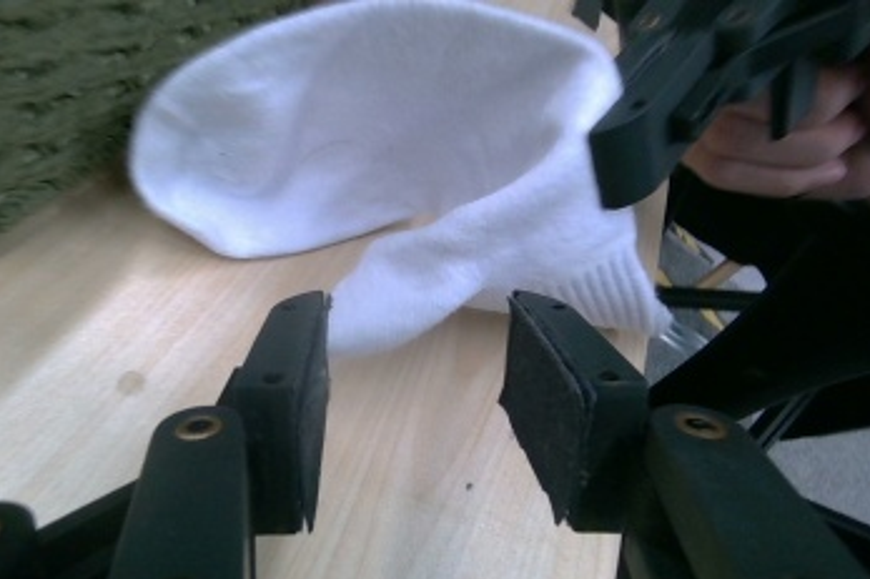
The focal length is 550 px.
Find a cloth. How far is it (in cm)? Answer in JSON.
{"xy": [379, 114], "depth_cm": 15.2}
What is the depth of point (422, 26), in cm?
13.3
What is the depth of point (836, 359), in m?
0.351
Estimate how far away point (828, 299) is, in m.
0.334
